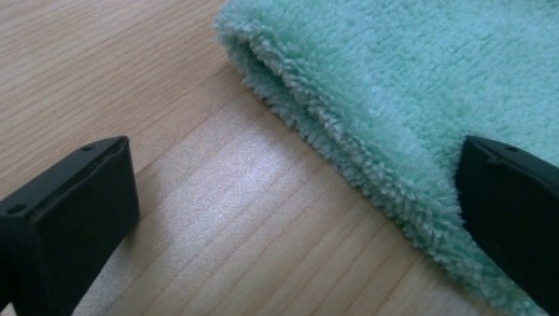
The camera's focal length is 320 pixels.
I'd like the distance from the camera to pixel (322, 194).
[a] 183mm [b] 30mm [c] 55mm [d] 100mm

[d]

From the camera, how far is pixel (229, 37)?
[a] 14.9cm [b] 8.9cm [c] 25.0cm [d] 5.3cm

[b]

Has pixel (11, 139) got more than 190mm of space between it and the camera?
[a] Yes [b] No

[b]

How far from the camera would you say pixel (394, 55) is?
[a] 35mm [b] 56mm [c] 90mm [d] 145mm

[c]

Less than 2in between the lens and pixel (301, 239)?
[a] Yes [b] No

[b]

